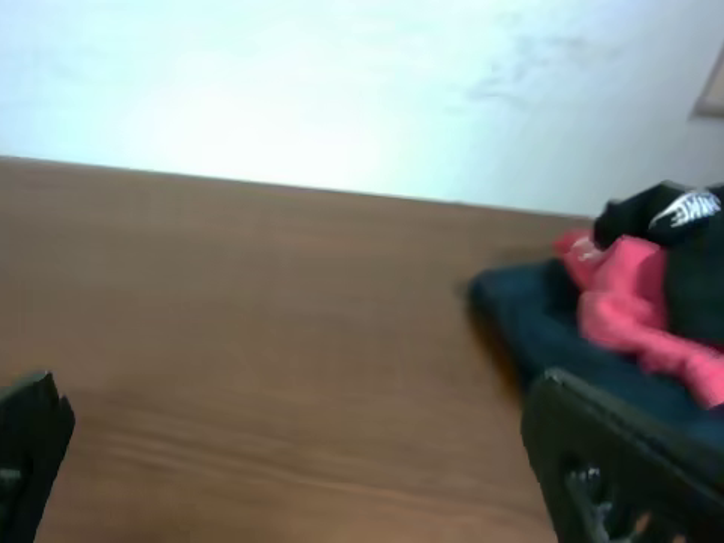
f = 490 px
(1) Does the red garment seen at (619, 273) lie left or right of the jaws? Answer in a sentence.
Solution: Measured against the claw, the red garment seen at (619, 273) lies right.
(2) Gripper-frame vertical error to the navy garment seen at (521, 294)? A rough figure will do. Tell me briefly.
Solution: You'd move 11 centimetres down.
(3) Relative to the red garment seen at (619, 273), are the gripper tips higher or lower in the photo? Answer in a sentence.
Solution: The gripper tips are lower in the photo.
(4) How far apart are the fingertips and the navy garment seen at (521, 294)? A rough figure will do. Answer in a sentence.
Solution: The distance separating the navy garment seen at (521, 294) from the fingertips is 34 centimetres.
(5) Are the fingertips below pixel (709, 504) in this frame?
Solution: No.
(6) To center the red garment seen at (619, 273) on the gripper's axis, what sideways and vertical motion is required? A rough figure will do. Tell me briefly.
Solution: It's 22 centimetres right and 7 centimetres down.
